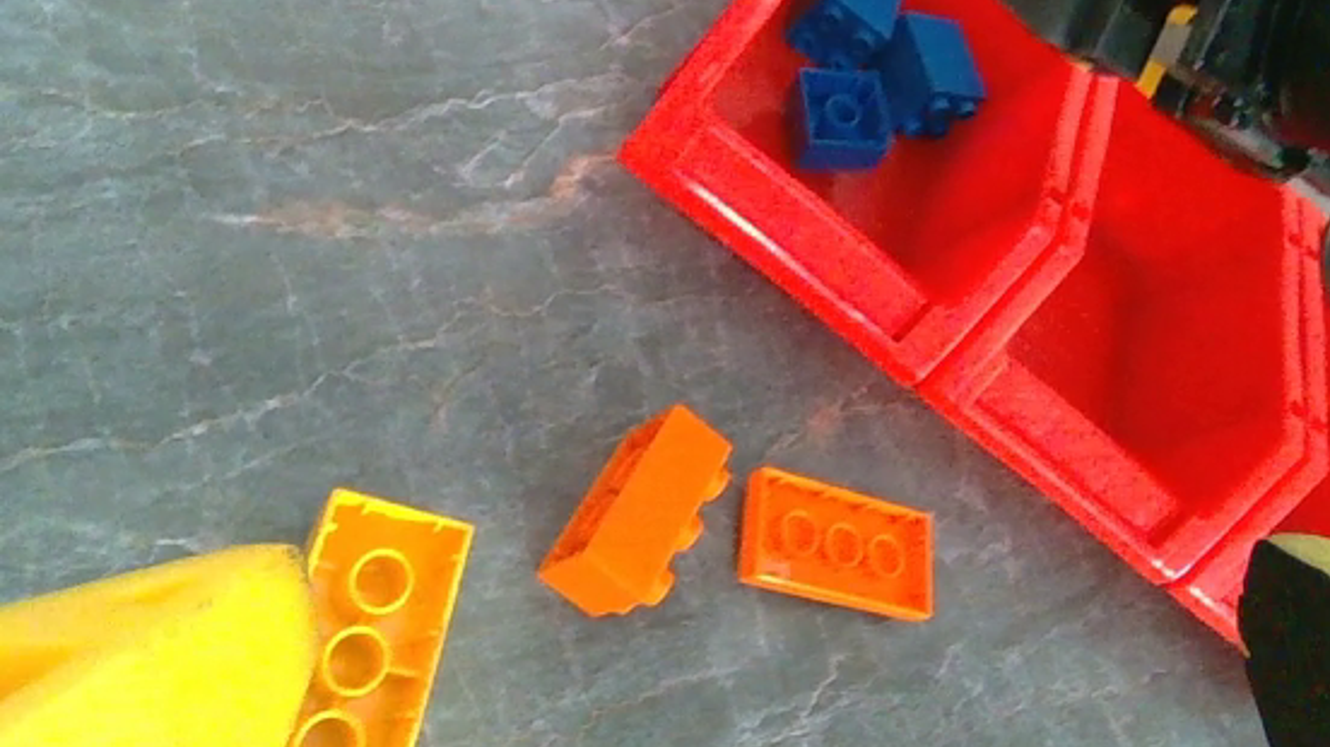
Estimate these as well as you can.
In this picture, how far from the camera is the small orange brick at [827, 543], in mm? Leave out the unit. 279
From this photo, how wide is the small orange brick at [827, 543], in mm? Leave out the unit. 34
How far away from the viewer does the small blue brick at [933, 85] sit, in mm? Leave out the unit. 370
